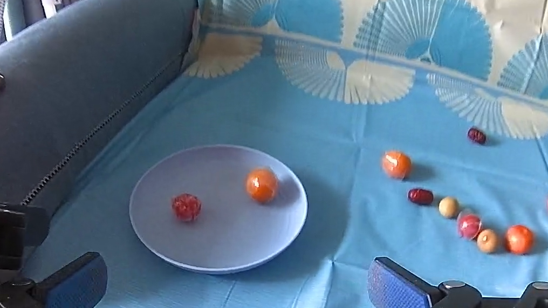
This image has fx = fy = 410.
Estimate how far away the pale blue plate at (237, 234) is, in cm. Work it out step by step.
True size: about 19.7 cm
Edge pixels: (129, 209), (307, 209)
Size in the image = 307 - 129 = 178 px
Depth = focal length * true size / size in the image = 410 * 19.7 / 178 = 45.4 cm
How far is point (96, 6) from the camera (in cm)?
59.2
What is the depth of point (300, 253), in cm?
41.6
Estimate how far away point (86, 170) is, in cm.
51.4
